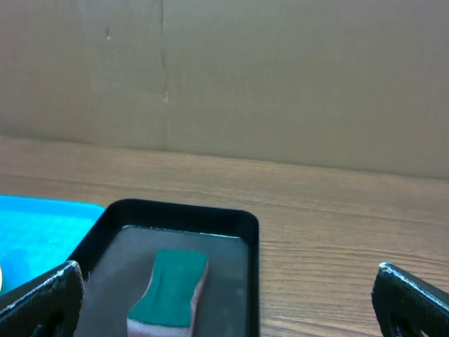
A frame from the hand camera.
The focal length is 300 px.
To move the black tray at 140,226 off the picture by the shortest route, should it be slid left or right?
Left.

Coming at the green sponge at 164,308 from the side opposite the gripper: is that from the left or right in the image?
Left.

